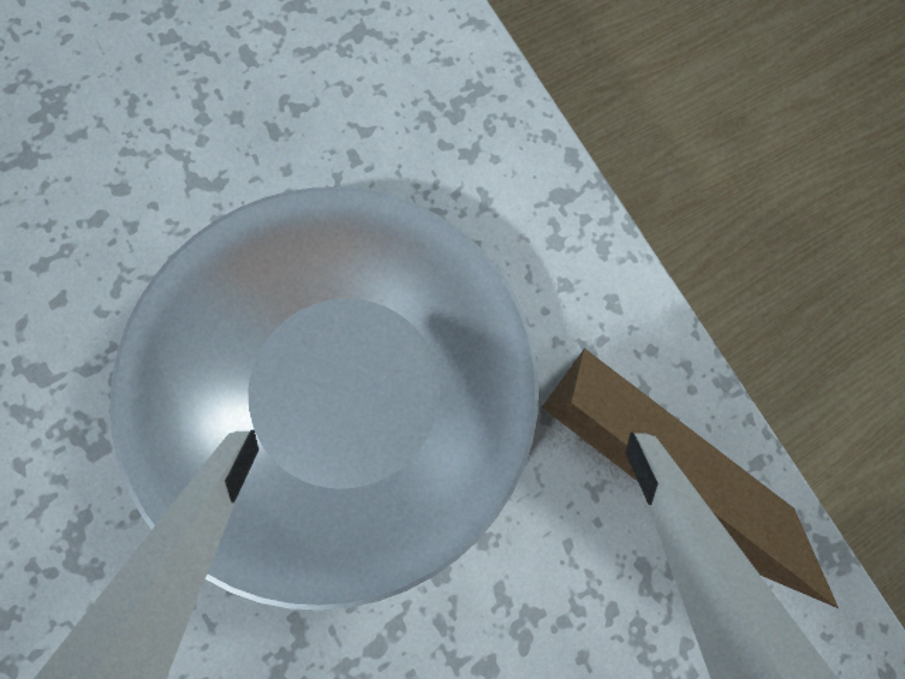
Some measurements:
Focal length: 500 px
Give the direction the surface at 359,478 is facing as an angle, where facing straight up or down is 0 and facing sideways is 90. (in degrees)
1
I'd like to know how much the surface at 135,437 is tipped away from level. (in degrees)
66
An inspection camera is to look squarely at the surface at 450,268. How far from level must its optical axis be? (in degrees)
40
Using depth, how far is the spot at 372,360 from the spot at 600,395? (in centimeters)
9.3
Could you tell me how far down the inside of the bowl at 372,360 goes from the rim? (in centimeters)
3.5
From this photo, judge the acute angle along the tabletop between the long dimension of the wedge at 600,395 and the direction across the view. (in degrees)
38
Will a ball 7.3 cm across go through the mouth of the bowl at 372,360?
yes
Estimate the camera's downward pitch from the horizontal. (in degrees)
79
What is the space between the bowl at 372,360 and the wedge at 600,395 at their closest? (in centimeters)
1.1
